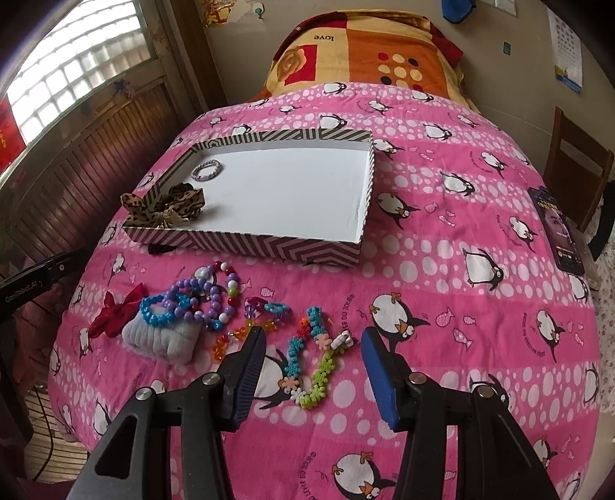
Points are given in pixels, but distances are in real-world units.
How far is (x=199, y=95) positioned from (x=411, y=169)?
79.4 centimetres

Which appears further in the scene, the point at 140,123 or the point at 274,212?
the point at 140,123

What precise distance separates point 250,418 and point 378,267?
0.585 ft

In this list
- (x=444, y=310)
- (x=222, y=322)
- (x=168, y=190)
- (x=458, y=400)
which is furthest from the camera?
(x=168, y=190)

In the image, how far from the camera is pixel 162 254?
276 millimetres

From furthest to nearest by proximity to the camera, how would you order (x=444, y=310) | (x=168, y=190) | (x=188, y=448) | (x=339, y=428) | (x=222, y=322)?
(x=168, y=190), (x=222, y=322), (x=444, y=310), (x=339, y=428), (x=188, y=448)

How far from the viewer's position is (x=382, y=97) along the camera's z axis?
1.252ft

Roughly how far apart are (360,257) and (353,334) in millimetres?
78

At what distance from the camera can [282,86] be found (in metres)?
0.477

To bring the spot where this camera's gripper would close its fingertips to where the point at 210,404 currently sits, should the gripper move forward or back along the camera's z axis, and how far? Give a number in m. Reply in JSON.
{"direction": "back", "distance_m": 0.067}

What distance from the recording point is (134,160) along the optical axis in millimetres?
483

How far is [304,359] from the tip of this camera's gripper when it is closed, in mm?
67

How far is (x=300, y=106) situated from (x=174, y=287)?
1.439ft

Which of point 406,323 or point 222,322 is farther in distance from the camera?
point 222,322

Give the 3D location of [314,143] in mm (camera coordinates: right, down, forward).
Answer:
(8, -206, 339)

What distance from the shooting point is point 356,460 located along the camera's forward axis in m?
0.134

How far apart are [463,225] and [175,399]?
0.300 meters

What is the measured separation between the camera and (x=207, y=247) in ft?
0.805

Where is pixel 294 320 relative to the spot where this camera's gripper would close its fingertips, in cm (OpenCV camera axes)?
(-1.4, 0.6, 7.5)

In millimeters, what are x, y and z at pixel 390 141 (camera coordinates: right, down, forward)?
(133, -216, 333)

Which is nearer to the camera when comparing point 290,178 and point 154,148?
point 290,178

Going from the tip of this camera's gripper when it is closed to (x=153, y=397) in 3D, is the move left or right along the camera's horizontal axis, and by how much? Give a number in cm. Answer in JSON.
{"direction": "left", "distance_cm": 5.5}

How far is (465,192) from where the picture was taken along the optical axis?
259 millimetres

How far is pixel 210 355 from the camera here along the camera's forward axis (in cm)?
19.6

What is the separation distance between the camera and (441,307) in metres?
0.189

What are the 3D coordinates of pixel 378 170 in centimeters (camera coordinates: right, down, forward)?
(9.5, -14.2, 30.0)

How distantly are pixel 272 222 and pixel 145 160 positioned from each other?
0.586 m
